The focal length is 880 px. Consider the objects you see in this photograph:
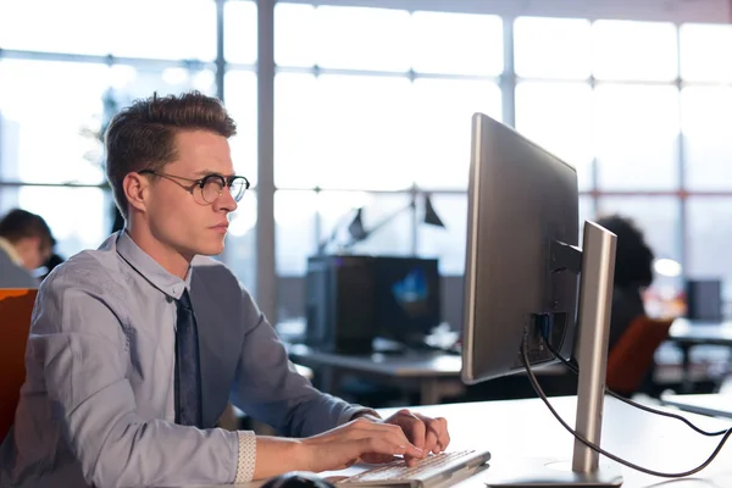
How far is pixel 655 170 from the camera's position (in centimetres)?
977

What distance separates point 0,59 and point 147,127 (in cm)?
683

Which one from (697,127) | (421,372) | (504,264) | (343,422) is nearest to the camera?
(504,264)

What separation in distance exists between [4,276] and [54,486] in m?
2.51

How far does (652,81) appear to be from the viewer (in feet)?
32.0

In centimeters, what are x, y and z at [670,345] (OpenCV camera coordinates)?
(321, 107, 924)

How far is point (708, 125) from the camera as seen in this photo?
10.0m

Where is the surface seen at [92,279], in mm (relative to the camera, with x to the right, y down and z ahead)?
(-453, 59, 1449)

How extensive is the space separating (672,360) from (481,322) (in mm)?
9169

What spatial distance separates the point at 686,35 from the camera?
32.9ft

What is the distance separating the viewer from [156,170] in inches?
63.6

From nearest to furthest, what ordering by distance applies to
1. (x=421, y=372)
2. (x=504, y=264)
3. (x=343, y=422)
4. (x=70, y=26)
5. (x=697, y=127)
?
1. (x=504, y=264)
2. (x=343, y=422)
3. (x=421, y=372)
4. (x=70, y=26)
5. (x=697, y=127)

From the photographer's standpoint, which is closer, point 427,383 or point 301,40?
point 427,383

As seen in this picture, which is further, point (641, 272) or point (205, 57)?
point (205, 57)

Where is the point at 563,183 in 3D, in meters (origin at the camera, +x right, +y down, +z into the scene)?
(0.31, -0.10, 1.38)

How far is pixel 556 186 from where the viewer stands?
1342 mm

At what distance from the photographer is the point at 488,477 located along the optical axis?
1.27m

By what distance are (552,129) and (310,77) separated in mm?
2769

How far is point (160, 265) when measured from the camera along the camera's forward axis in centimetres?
162

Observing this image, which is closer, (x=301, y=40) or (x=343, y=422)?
(x=343, y=422)

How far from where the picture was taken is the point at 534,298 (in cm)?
124

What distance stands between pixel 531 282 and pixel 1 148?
736 centimetres

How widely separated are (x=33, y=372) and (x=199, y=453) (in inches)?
16.8
